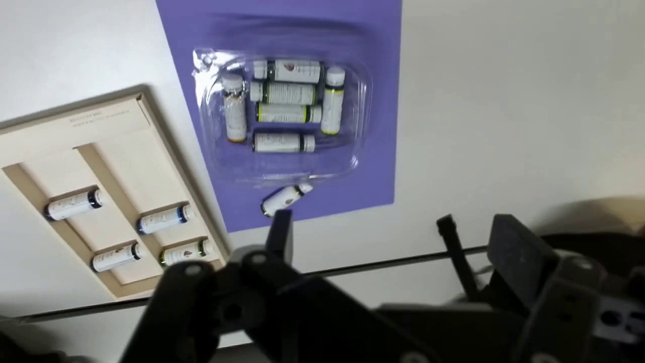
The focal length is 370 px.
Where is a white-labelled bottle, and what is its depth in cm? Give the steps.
Pixel: (334, 79)
Edges: (329, 134), (336, 67)
Apparent span = √((336 - 329)² + (134 - 67)²) = 67 px
True span ≈ 8.0 cm
Depth = focal length × true span / apparent span = 370 × 8.0 / 67 = 44.2 cm
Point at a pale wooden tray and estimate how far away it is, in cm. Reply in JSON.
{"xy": [74, 152], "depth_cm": 42.3}
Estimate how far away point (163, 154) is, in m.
0.46
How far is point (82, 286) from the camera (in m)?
0.56
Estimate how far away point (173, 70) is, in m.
0.41
